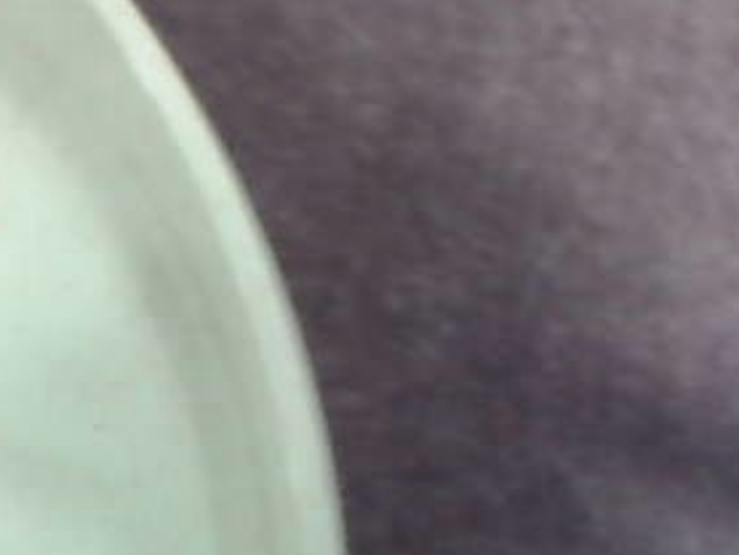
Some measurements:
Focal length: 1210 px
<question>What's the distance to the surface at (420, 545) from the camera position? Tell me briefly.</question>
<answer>About 15.0 centimetres from the camera.</answer>
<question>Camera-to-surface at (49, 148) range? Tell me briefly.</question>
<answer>Somewhere near 15.7 centimetres.</answer>
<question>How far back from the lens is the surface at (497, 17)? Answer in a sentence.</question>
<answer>The surface at (497, 17) sits about 14.4 centimetres away.</answer>
